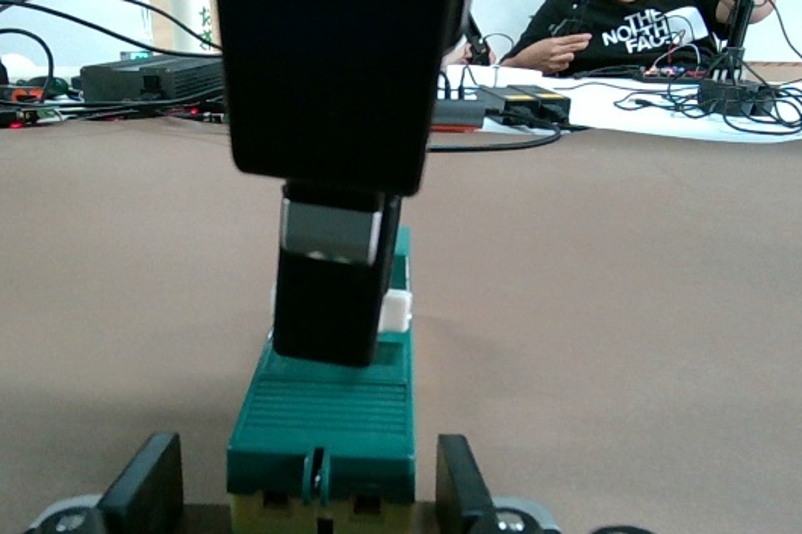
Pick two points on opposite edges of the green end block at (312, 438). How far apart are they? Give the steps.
Physical span ≈ 4.2 cm
Edges: (232, 438), (413, 438)
Span in the image = 413 − 232 = 181 px
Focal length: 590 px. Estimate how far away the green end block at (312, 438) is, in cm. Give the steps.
Depth = focal length × physical span ÷ span in the image = 590 × 4.2 ÷ 181 = 13.7 cm
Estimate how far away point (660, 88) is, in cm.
106.3
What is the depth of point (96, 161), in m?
0.495
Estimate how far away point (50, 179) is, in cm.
44.4
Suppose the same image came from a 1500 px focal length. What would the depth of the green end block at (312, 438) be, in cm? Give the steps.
Depth = focal length × physical span ÷ span in the image = 1500 × 4.2 ÷ 181 = 34.8 cm
